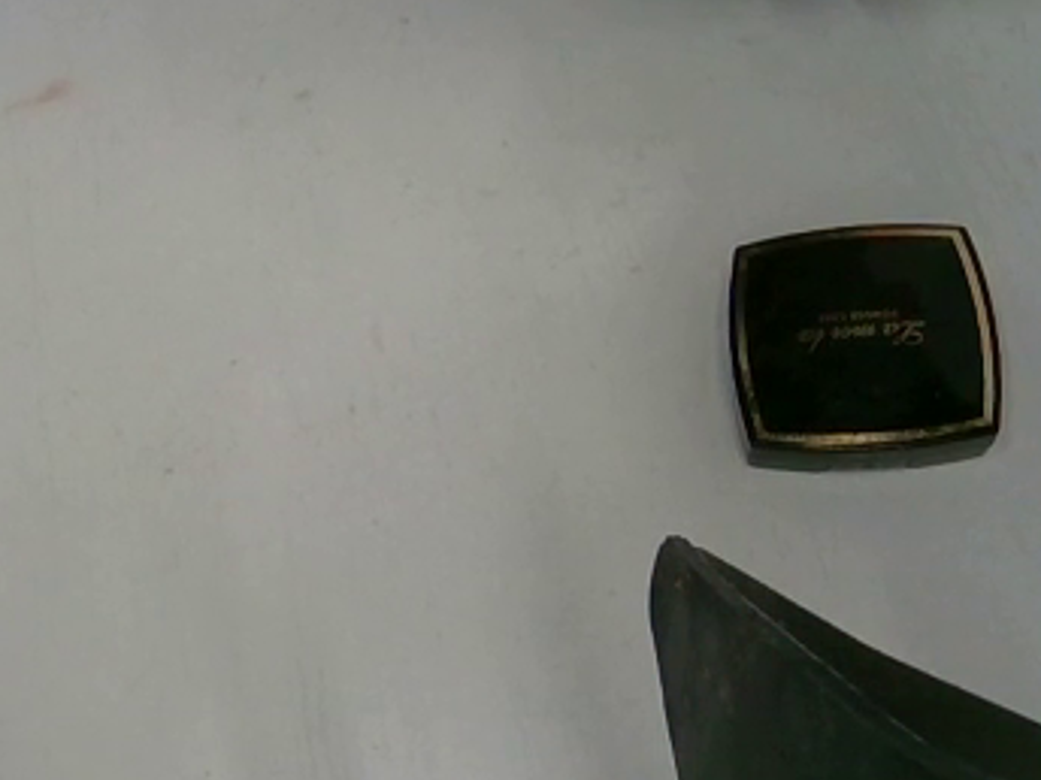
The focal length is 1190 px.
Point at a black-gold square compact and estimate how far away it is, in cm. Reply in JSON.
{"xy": [863, 343], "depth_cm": 31.5}
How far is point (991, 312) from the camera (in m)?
0.311
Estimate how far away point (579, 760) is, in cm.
31.4
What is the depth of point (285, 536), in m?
0.360
